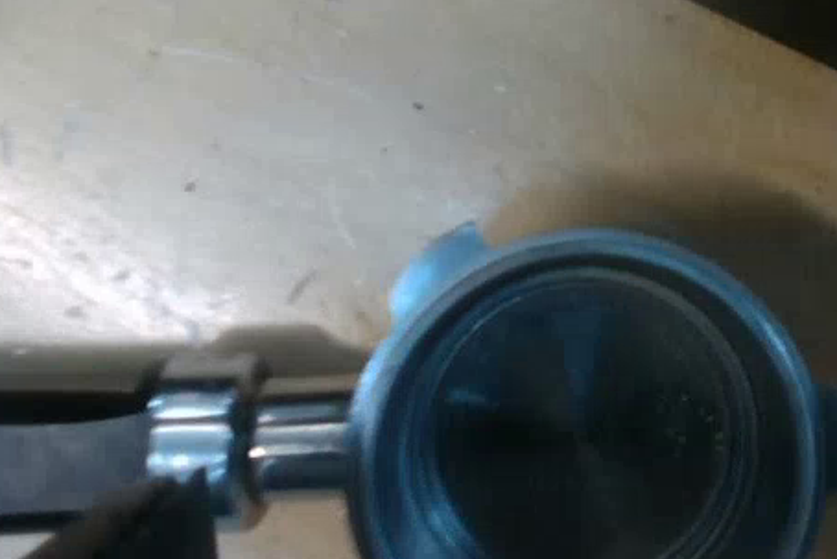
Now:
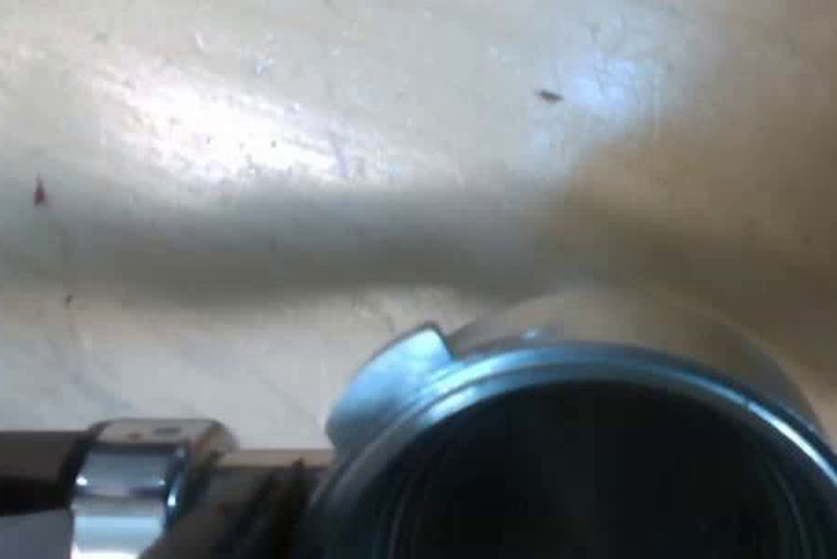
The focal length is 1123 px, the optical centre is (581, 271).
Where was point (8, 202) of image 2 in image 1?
out of view
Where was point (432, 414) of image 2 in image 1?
moved
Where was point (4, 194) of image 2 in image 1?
out of view
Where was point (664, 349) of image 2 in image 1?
moved
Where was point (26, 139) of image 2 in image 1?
out of view
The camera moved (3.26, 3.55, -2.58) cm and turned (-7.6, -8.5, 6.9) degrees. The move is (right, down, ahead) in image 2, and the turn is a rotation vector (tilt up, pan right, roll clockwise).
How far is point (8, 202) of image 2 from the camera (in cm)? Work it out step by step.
Same point in image 1: out of view, so can't triangulate
Depth by eye: about 22.2 cm
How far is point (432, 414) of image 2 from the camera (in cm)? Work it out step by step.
Same point in image 1: it moved, so can't triangulate
Depth by eye: about 9.9 cm
